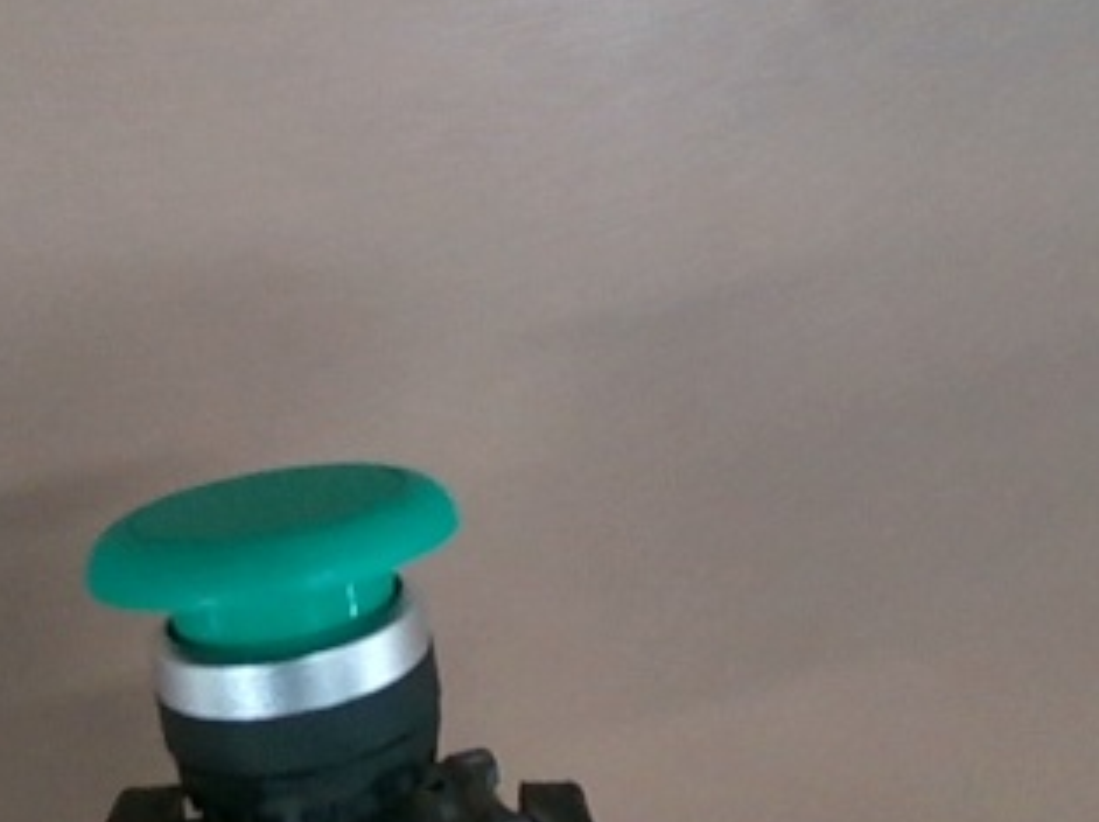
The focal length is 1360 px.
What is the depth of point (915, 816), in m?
0.279
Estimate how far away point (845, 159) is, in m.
0.258
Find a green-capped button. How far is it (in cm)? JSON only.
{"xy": [271, 564], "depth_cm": 12.8}
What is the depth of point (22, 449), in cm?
24.4
